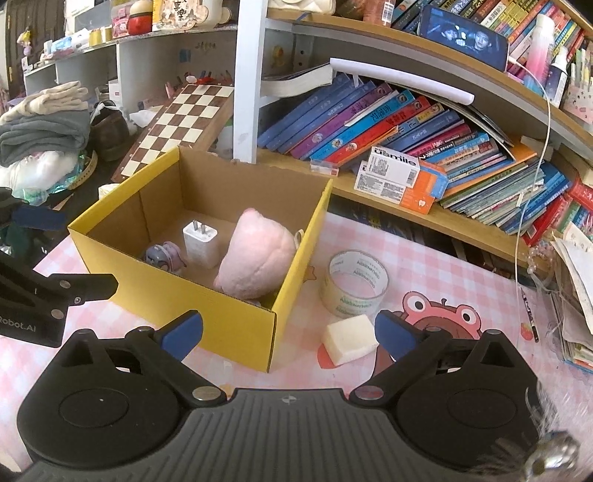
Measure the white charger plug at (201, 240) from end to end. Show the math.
Real span ≈ 6.4 cm
Opposite edges: (197, 220), (207, 268)
Apparent span = √((207 − 197)² + (268 − 220)²) = 49 px
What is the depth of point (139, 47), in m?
0.52
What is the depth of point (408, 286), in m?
0.38
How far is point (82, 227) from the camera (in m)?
0.24
